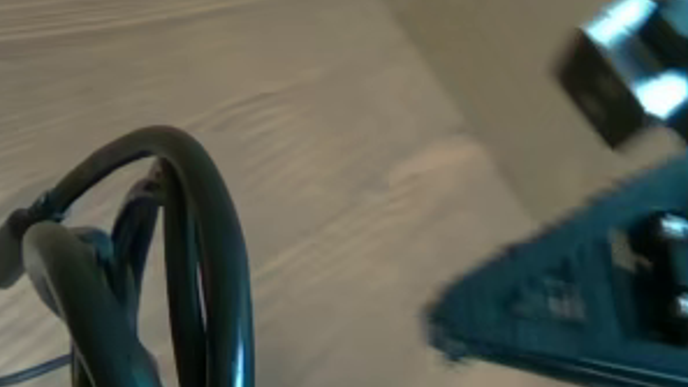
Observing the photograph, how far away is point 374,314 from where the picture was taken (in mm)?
600

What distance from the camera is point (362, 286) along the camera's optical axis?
608 millimetres

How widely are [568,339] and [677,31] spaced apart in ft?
0.347

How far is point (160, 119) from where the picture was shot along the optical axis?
52.9cm

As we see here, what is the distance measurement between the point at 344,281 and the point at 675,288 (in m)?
0.396

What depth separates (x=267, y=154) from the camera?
60.1cm

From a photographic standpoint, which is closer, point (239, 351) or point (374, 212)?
point (239, 351)

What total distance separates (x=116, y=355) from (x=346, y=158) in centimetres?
61.5

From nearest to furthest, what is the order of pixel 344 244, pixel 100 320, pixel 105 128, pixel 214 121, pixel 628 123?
pixel 100 320
pixel 628 123
pixel 105 128
pixel 214 121
pixel 344 244

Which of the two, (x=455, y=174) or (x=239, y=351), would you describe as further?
(x=455, y=174)

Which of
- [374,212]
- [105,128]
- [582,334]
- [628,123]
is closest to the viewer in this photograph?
[582,334]

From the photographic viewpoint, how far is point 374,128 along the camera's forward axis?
75.4 centimetres

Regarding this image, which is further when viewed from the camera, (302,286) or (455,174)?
(455,174)

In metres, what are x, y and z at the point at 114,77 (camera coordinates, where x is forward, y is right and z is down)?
(0.517, -0.160, -0.081)

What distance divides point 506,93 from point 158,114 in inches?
19.40

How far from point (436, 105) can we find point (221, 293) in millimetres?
819

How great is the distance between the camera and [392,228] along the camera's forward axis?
68.7cm

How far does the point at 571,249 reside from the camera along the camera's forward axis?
0.216 meters

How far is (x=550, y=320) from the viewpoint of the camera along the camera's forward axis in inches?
8.42

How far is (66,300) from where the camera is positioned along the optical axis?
0.268 feet

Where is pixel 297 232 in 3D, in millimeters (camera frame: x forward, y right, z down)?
(581, -37, 31)

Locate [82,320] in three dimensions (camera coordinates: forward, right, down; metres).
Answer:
(0.080, -0.029, 0.014)

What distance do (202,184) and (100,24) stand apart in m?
0.476
